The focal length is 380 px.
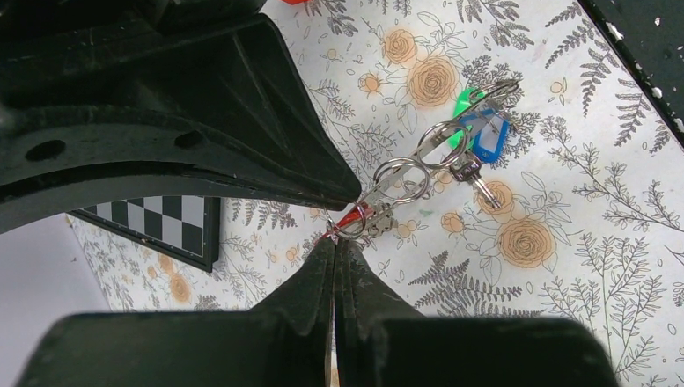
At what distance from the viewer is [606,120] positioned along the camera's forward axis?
10.03 inches

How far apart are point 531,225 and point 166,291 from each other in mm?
465

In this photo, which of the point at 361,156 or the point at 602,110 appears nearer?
the point at 602,110

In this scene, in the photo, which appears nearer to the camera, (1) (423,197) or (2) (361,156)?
(1) (423,197)

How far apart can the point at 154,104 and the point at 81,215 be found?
0.574 m

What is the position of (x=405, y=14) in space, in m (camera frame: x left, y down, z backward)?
(-0.052, -0.147, -0.311)

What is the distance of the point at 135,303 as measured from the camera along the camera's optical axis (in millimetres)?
563

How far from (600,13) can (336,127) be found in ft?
0.703

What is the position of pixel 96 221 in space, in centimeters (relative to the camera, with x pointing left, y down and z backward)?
(35.4, 4.0, -54.3)

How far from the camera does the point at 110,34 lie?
0.091m

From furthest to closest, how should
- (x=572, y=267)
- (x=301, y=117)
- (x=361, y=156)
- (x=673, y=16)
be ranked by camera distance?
(x=361, y=156), (x=572, y=267), (x=673, y=16), (x=301, y=117)

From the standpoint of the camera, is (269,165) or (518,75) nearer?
(269,165)

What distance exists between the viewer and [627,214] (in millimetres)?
256

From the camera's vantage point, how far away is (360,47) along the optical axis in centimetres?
33.5

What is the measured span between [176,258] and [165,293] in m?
0.092

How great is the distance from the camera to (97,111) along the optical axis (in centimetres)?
8.1

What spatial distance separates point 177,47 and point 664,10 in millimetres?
286

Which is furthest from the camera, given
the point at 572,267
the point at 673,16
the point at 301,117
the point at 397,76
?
the point at 397,76

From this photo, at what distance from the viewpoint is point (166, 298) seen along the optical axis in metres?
0.522

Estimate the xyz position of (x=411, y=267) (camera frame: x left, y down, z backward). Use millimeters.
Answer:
(-63, 67, -339)

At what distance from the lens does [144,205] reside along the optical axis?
1.577 ft

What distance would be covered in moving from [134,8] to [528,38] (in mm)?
261

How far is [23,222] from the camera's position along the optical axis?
100mm
